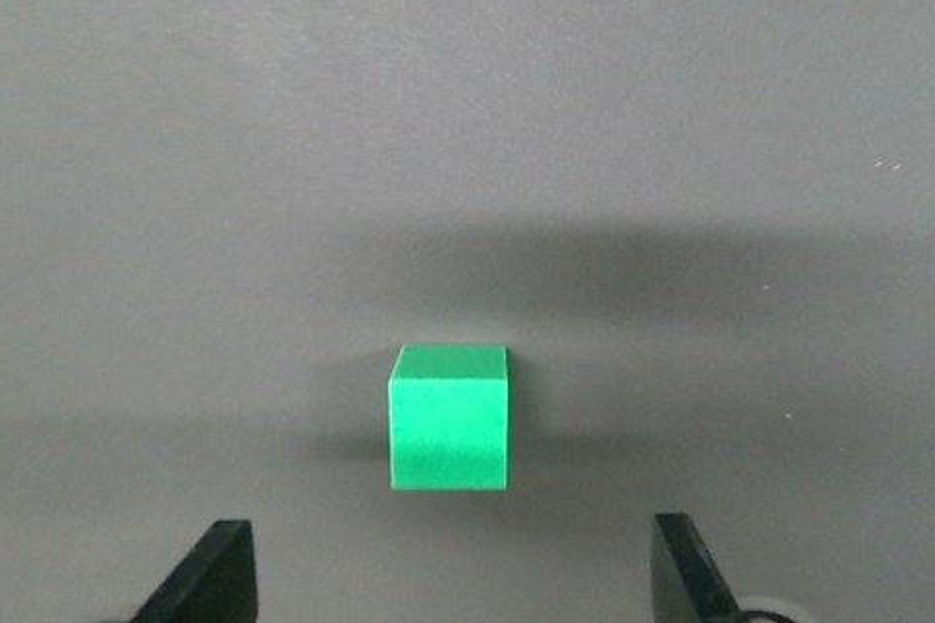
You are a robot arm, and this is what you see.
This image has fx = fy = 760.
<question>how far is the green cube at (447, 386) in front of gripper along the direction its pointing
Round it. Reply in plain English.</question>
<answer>5 cm.</answer>
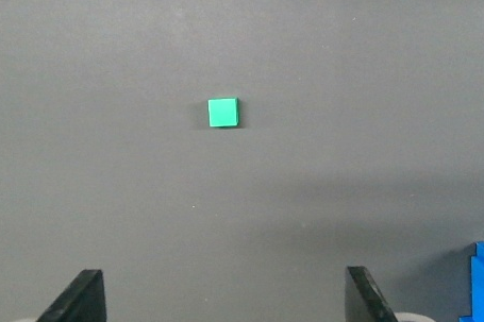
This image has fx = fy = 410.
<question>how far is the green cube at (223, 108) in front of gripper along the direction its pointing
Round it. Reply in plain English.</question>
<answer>38 cm.</answer>
